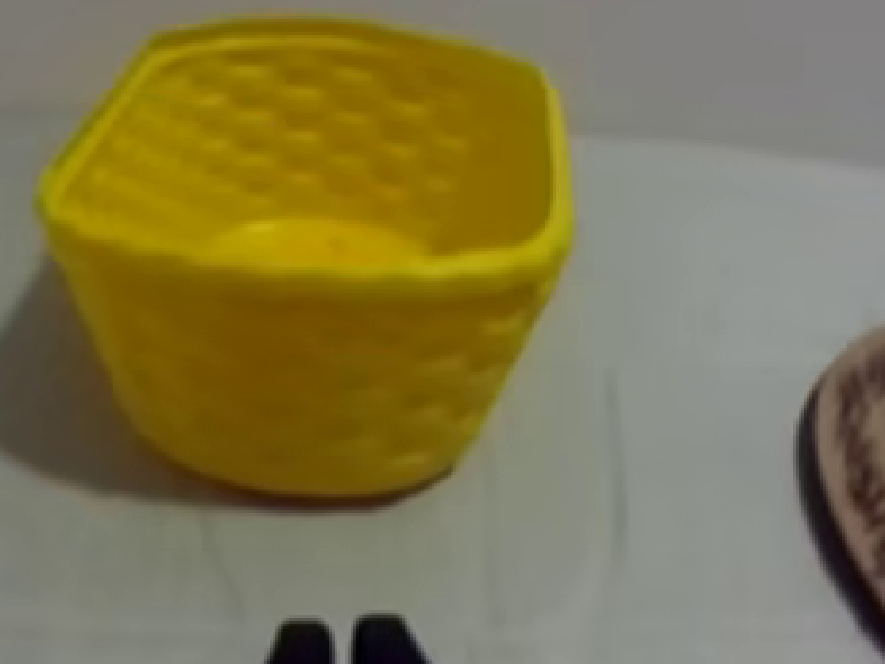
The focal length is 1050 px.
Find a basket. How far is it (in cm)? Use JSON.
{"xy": [314, 376], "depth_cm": 34.8}
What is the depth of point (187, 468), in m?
0.416
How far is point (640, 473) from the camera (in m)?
0.429
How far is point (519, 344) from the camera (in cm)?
36.8
